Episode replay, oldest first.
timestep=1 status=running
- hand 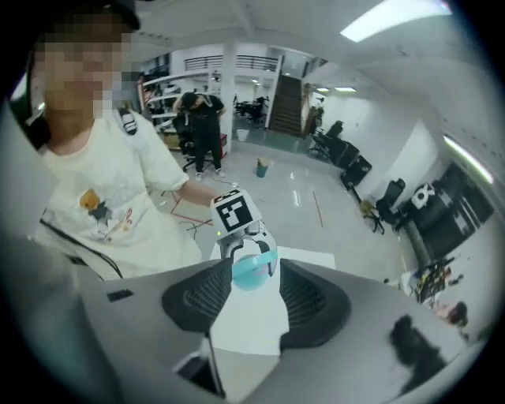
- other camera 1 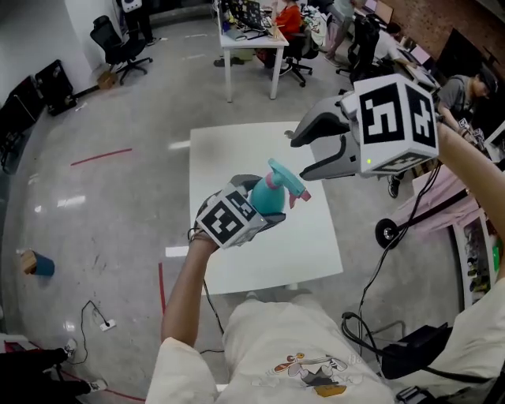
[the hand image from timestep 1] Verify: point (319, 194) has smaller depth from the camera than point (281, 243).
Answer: No.
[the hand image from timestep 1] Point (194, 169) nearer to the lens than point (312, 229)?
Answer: No.
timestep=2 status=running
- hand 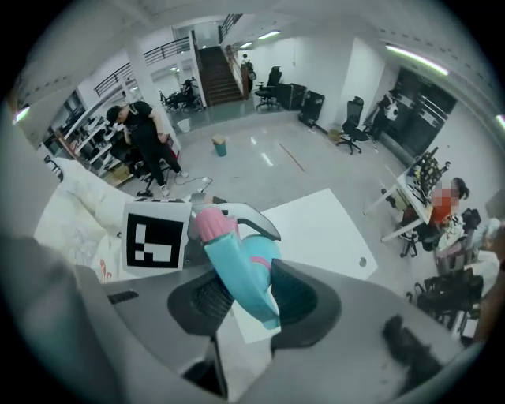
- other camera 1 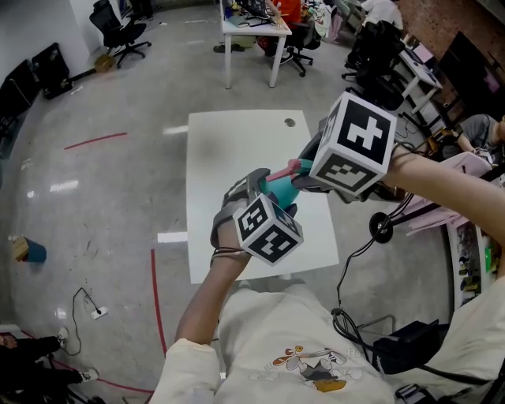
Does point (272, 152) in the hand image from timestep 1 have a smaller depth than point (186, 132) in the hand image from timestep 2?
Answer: No.
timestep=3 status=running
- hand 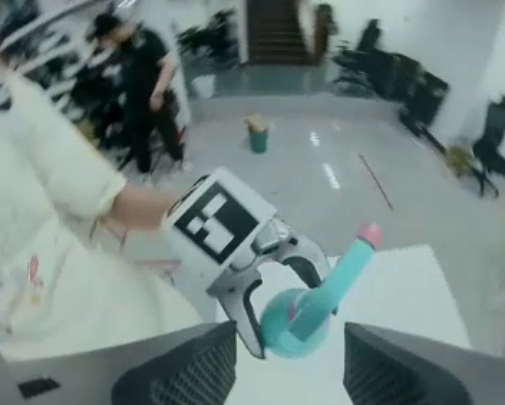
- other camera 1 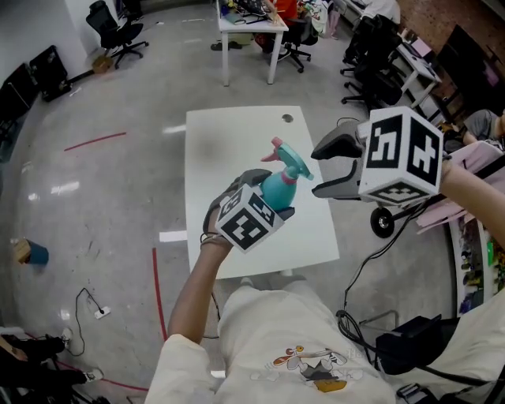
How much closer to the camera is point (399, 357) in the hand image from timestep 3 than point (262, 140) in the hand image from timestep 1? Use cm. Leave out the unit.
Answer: 340
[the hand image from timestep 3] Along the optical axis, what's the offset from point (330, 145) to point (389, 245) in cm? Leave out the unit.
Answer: -99
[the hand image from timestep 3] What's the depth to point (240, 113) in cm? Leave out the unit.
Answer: 320
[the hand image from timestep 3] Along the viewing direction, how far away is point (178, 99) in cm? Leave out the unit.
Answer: 278
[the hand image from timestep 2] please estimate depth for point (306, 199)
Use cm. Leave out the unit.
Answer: 73
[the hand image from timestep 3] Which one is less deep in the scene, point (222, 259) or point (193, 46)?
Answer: point (222, 259)
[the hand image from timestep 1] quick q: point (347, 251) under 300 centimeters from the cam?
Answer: Yes.
